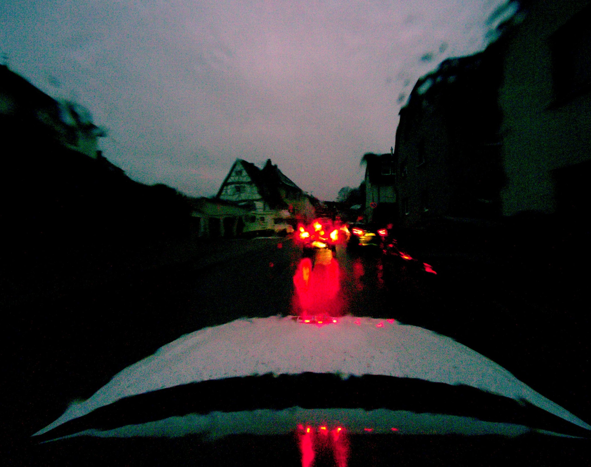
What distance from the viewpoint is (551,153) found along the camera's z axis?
4893 mm

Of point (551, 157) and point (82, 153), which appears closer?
point (551, 157)

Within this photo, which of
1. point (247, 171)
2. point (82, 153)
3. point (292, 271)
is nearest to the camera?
point (82, 153)

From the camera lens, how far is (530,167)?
5428 mm

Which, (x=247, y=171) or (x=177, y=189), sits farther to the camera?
(x=247, y=171)

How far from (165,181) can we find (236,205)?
21.3 metres

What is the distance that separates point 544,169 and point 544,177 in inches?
6.8

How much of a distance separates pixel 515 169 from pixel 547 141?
3.20ft

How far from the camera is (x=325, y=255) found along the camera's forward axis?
38.7 ft

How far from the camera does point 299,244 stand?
11959 millimetres

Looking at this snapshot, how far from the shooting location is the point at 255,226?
30.1 metres

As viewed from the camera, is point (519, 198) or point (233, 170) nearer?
point (519, 198)

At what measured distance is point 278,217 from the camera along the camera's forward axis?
29.4m

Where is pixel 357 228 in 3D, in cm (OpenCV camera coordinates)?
(329, -23, 1317)

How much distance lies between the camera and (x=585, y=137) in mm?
4248

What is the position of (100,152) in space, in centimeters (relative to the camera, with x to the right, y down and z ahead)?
(-445, -182, 584)

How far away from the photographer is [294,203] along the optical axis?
47.4 meters

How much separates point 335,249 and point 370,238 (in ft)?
7.98

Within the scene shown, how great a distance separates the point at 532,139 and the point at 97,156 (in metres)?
9.88

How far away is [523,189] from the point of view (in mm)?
5677

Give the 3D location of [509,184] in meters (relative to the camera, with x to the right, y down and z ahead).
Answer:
(5.47, -1.23, 6.10)

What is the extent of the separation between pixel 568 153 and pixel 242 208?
29.8 meters

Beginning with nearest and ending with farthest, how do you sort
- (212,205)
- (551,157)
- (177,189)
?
1. (551,157)
2. (177,189)
3. (212,205)
